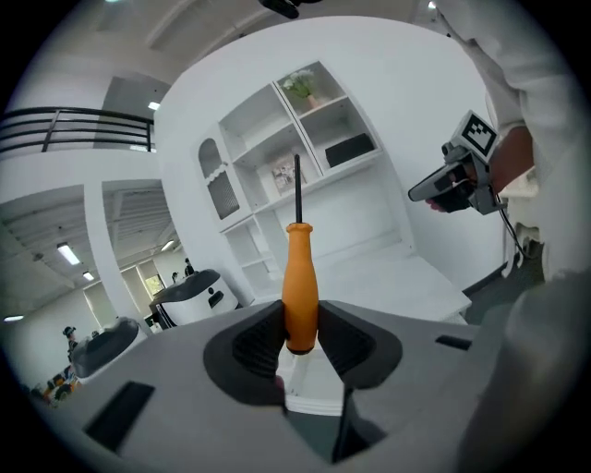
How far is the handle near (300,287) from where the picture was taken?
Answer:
101 mm
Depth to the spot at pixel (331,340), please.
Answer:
86 mm
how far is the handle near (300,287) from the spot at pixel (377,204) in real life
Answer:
823 mm
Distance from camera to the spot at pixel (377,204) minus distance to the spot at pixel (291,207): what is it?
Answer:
-156 mm
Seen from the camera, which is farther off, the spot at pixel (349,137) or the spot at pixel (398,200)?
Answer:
The spot at pixel (349,137)
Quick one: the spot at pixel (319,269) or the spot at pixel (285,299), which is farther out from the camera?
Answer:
The spot at pixel (319,269)
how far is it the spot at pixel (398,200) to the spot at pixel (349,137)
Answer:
464 mm
